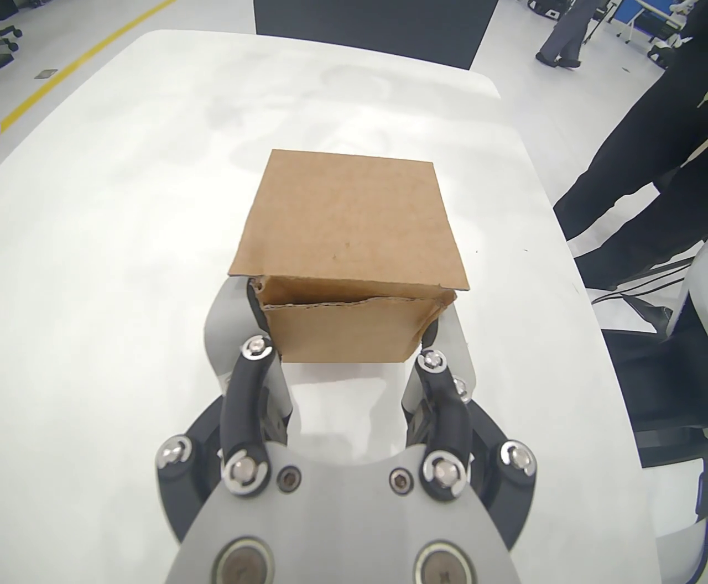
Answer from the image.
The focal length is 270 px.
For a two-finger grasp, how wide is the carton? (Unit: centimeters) Probably around 8.1 centimeters.
